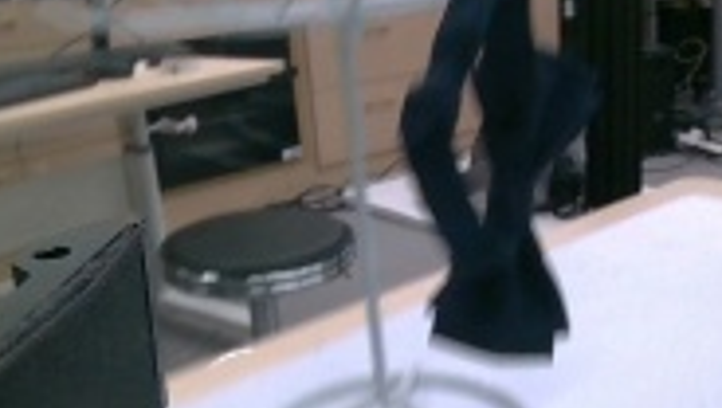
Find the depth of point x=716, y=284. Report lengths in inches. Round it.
About 21 inches
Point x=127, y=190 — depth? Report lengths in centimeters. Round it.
About 207 centimeters
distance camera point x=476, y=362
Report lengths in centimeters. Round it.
About 47 centimeters
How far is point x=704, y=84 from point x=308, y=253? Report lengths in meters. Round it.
About 3.08 meters
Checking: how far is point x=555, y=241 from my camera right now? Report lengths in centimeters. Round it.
About 68 centimeters
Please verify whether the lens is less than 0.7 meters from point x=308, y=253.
No
